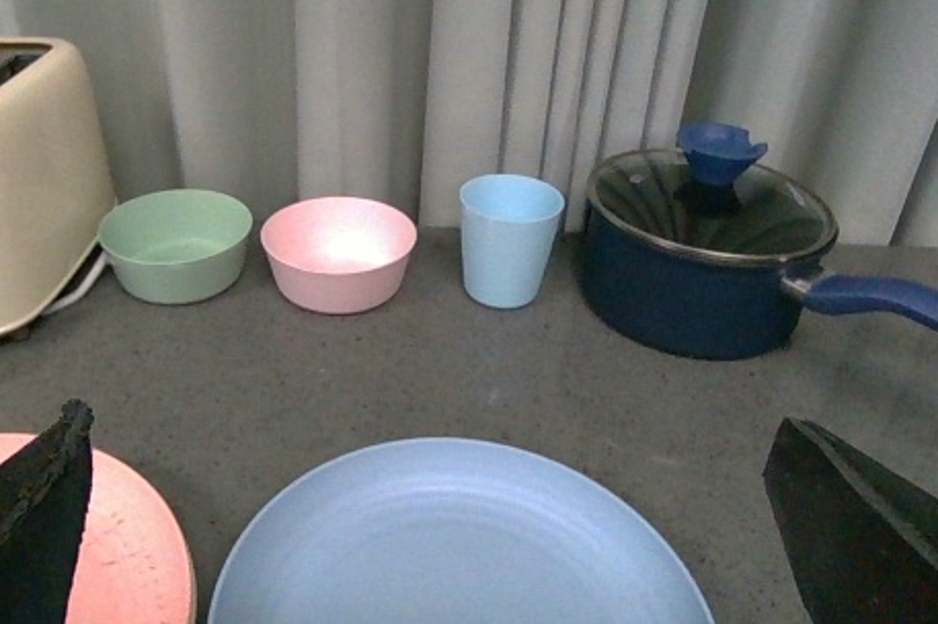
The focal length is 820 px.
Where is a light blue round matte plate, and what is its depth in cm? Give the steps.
Position in the image: (430, 588)
Edge pixels: (216, 590), (698, 590)
Apparent size = 698 - 216 = 482 px
Real size ~ 22.1 cm
Depth = focal length * real size / apparent size = 820 * 22.1 / 482 = 37.6 cm
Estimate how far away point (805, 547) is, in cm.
9.2
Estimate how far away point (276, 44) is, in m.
0.68
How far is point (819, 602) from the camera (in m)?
0.09
